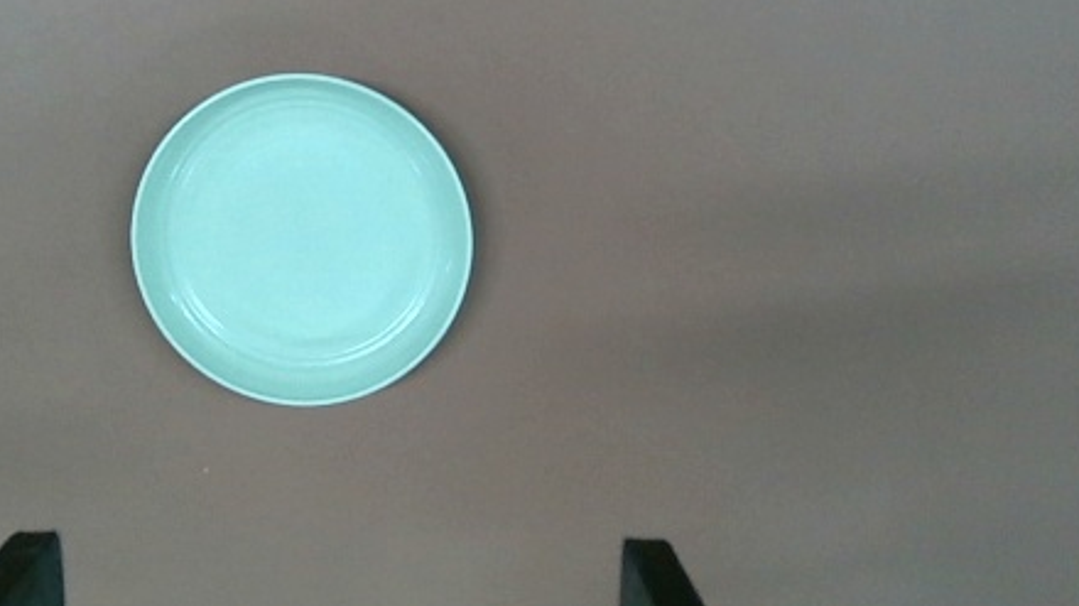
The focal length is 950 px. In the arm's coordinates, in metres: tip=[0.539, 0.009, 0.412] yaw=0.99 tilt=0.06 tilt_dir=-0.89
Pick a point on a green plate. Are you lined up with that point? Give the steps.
Green plate: pixel (300, 239)
Where the gripper would land: (400, 198)
Error right in the image: about -0.061 m
Error up in the image: about -0.024 m
Image right, in the arm's axes = (cos(yaw), sin(yaw)) = (cos(0.99), sin(0.99)) = (0.549, 0.836)
Image up, in the arm's axes = (-sin(yaw), cos(yaw)) = (-0.836, 0.549)
Move = error right * image right + error up * image up = -0.061 * (0.549, 0.836) + (-0.024) * (-0.836, 0.549) = (-0.013, -0.064) m
Target = tip + move = (0.539, 0.009) + (-0.013, -0.064) = (0.526, -0.055) m
Length of the move = sqrt((-0.013)^2 + (-0.064)^2) = 0.065 m
Lined up (within 0.02 m)? 0.065 >= 0.02, so no
